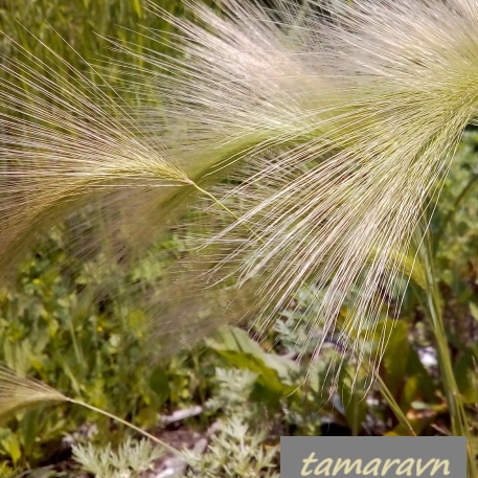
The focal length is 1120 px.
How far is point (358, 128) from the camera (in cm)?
31.6
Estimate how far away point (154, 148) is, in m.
0.35
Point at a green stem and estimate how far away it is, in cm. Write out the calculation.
Pixel: (127, 425)
Edges: (66, 397), (181, 452)
Apparent span = √((181 − 66)² + (452 − 397)²) = 127 px
True span ≈ 4.8 cm
Depth = focal length × true span ÷ apparent span = 1120 × 4.8 ÷ 127 = 42.3 cm
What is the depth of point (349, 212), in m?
0.30
